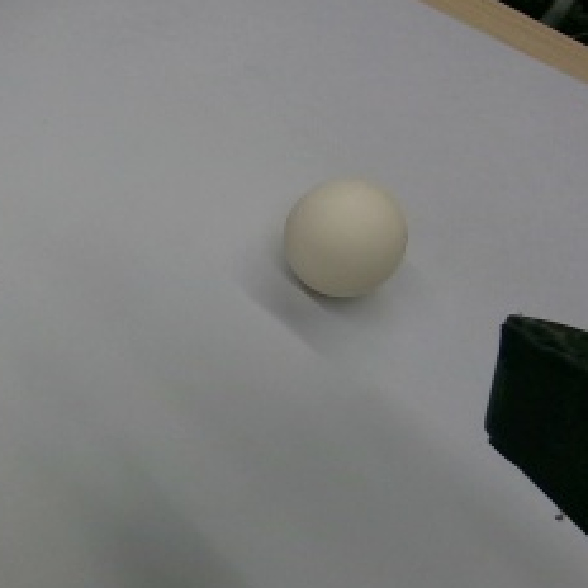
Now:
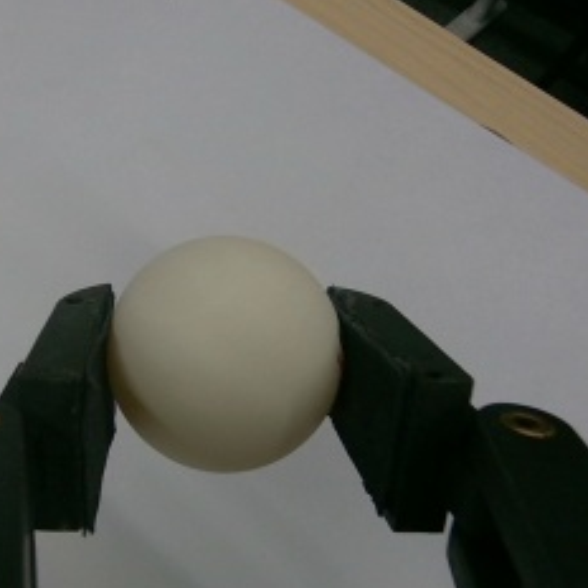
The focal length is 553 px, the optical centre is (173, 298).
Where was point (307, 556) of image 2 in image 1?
[419, 393]
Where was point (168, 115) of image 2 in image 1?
[265, 49]
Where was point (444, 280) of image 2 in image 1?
[533, 186]
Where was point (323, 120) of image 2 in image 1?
[406, 59]
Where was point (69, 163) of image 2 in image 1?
[179, 79]
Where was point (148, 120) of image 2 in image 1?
[247, 52]
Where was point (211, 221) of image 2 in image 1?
[309, 128]
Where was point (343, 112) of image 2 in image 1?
[425, 54]
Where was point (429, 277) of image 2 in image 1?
[518, 183]
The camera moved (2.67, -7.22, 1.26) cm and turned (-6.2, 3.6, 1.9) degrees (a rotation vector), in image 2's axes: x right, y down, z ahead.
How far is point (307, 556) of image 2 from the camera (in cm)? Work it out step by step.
Match in image 1: (419, 393)
Lens distortion: small
Corrected for the turn = (419, 393) rotated by (6.2, -3.6, -1.9) degrees = (378, 323)
Shift in y = 323 - 556 = -233 px
Pixels from centre = 323 - 298 = 25 px
Depth = (focal length × move down - pixels from centre × move ahead) / shift = (553 × (-7.22) - 25 × 1.26) / (-233) = (-3992.66 - 31.5) / (-233) = -4024.16 / (-233) = 17.3 cm
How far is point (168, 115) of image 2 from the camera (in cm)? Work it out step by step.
Match in image 1: (265, 49)
Lens distortion: small
Corrected for the turn = (265, 49) rotated by (6.2, -3.6, -1.9) degrees = (224, -27)
Shift in y = -27 - 115 = -142 px
Pixels from centre = -27 - 298 = -325 px
Depth = (focal length × move down - pixels from centre × move ahead) / shift = (553 × (-7.22) - (-325) × 1.26) / (-142) = (-3992.66 - (-409.5)) / (-142) = -3583.16 / (-142) = 25.2 cm
